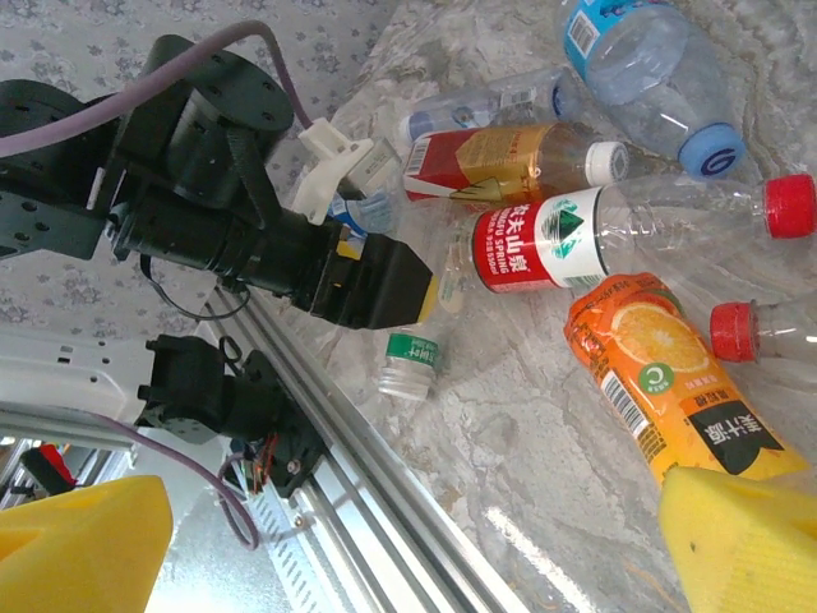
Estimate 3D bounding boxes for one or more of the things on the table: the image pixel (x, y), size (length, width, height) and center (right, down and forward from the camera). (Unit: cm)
1. clear bottle blue cap: [710, 152]; [3.1, 1.6, 4.8]; [18.5, -8.5, 29.6] cm

